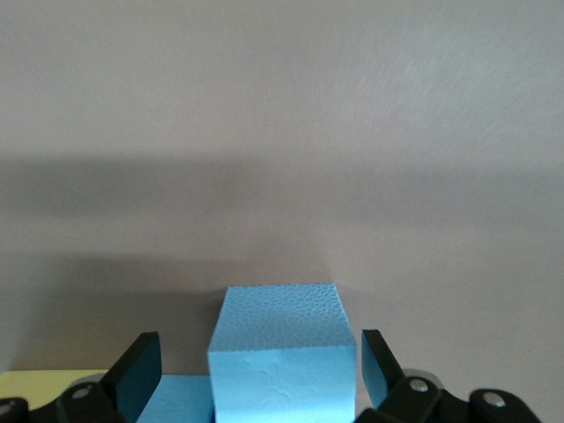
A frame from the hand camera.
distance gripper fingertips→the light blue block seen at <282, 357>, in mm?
Looks like 37 millimetres.
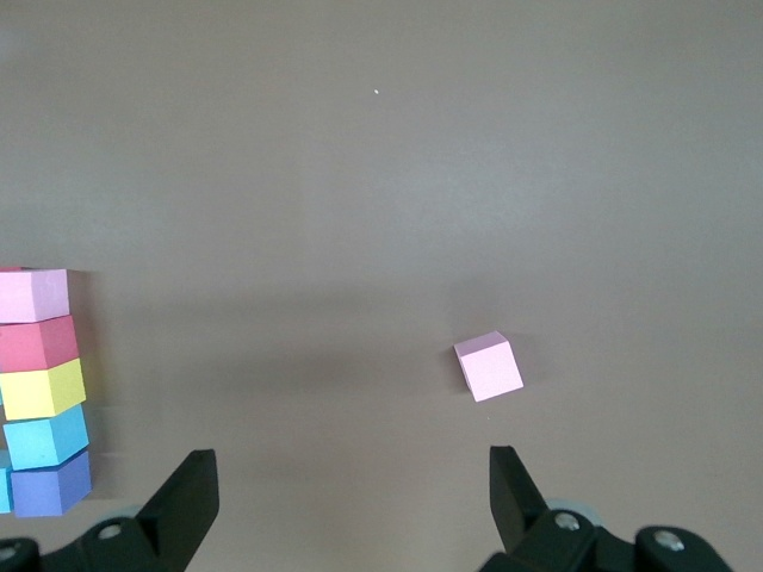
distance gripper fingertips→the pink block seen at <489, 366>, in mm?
Looks like 413 millimetres.
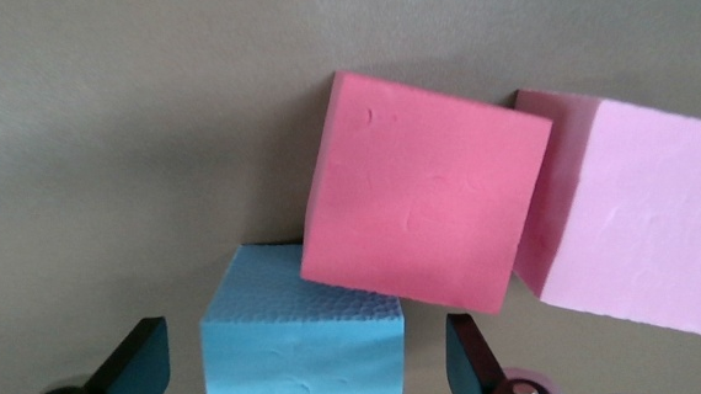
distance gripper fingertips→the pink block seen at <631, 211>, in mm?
Looks like 107 millimetres.
